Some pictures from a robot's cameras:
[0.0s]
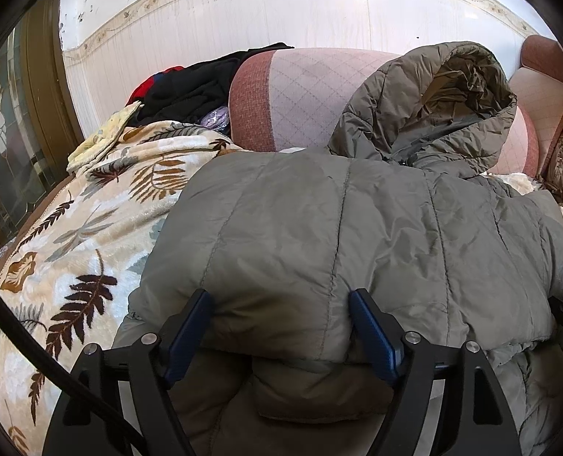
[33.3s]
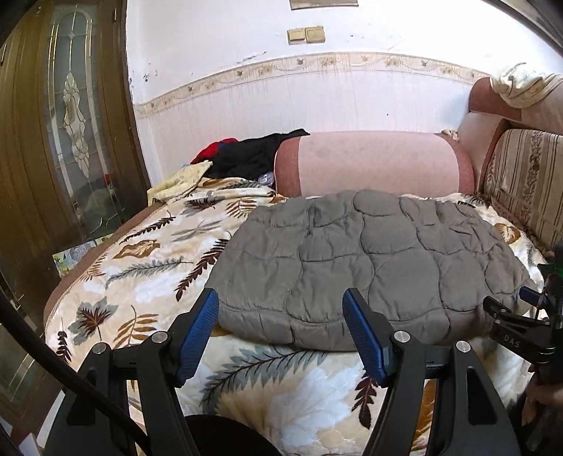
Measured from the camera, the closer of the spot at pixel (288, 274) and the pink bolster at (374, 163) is the spot at pixel (288, 274).
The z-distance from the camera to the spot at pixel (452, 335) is 20.2 centimeters.
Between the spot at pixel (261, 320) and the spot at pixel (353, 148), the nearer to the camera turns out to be the spot at pixel (261, 320).
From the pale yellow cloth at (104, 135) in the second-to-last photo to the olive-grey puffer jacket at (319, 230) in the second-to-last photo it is 71.0 centimeters.
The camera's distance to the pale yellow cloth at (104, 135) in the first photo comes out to 47.5 centimeters.
